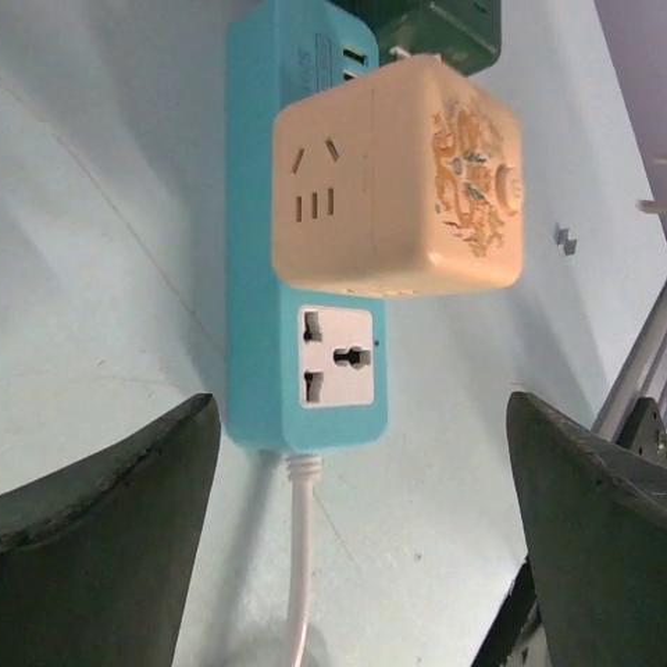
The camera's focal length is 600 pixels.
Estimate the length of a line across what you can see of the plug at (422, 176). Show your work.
Real size: about 7.3 cm
Edges: (273, 176), (521, 176)
Size in the image = 521 - 273 = 248 px
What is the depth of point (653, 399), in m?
0.46
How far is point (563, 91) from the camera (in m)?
0.41
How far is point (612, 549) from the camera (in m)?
0.09
